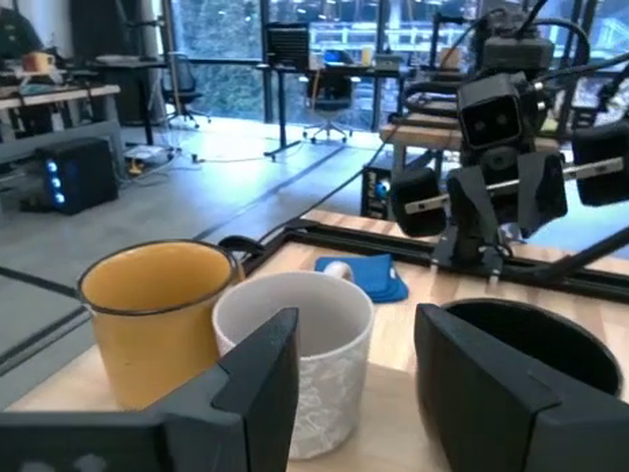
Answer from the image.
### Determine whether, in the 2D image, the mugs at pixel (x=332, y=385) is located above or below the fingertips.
below

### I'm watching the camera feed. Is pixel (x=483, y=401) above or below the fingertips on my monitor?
below

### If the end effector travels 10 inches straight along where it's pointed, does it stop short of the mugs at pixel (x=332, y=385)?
no

